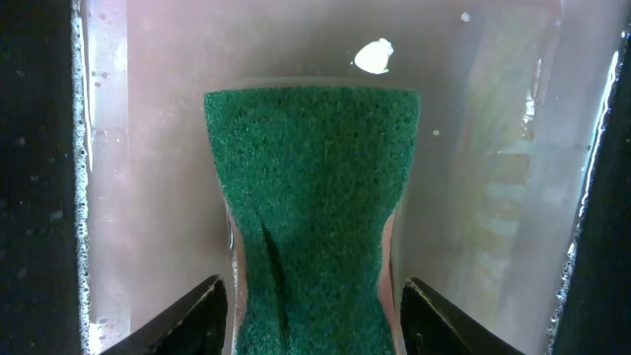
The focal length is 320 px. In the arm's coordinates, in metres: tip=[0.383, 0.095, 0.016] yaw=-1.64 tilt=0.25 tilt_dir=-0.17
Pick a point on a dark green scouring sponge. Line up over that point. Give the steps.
Dark green scouring sponge: pixel (312, 143)
Where the gripper would land: (312, 293)
Error right in the picture ≈ -0.001 m
Error up in the picture ≈ 0.045 m
Picture right, in the arm's axes = (cos(yaw), sin(yaw)) = (cos(-1.64), sin(-1.64)) = (-0.069, -0.998)
Picture up, in the arm's axes = (-sin(yaw), cos(yaw)) = (0.998, -0.069)
Move = error right * picture right + error up * picture up = -0.001 * (-0.069, -0.998) + 0.045 * (0.998, -0.069) = (0.045, -0.002) m
Goal = tip + move = (0.383, 0.095) + (0.045, -0.002) = (0.428, 0.093) m
Distance to move = sqrt(0.045^2 + (-0.002)^2) = 0.045 m
Lined up before moving (within 0.02 m)? 0.045 >= 0.02, so no
